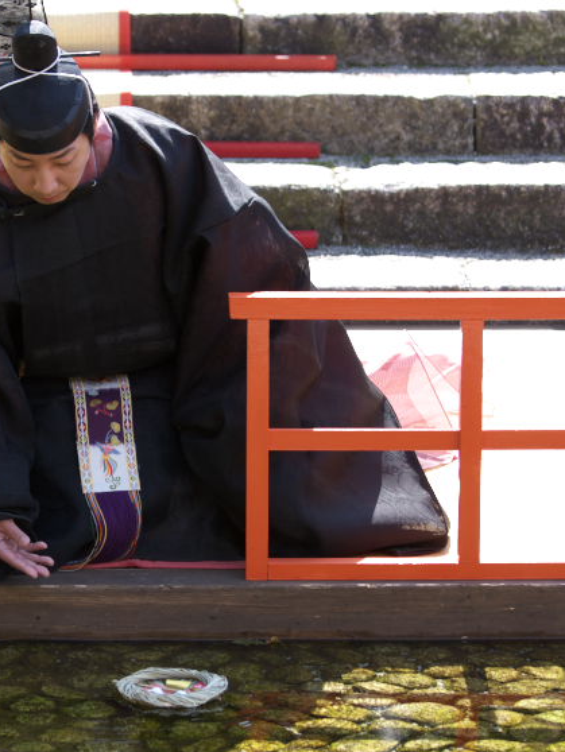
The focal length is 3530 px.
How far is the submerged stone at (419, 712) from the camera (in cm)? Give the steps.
Opposite edges: (384, 714), (463, 714)
Real span ≈ 16.8 cm
Apparent span = 463 − 384 = 79 px
Distance from the camera = focal length × real span / apparent span = 3530 × 16.8 / 79 = 750.7 cm
